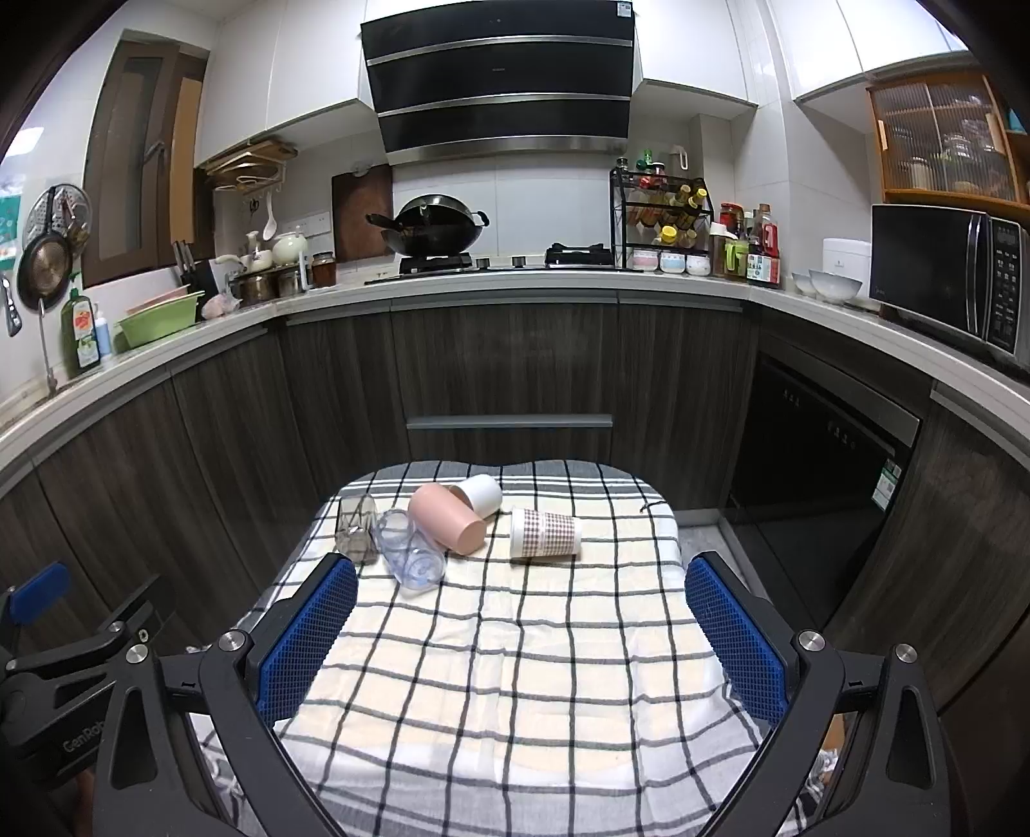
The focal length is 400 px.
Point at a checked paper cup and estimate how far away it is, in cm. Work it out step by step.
Location: (546, 534)
Endpoints: (510, 535), (580, 535)
Size in pixels = 580 - 510 = 70 px
Physical size ≈ 9.4 cm
Distance from the camera = focal length · physical size / size in pixels = 400 · 9.4 / 70 = 53.7 cm
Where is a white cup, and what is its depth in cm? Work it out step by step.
Location: (481, 494)
Endpoints: (466, 478), (499, 509)
Size in pixels = √((499 - 466)² + (509 - 478)²) = 45 px
Physical size ≈ 6.9 cm
Distance from the camera = focal length · physical size / size in pixels = 400 · 6.9 / 45 = 61.3 cm
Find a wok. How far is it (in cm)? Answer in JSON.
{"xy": [429, 230], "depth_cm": 102.5}
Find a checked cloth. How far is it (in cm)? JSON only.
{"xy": [515, 675], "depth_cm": 36.6}
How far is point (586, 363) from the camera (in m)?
1.022
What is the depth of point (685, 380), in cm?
102.2
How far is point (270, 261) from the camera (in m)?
1.268
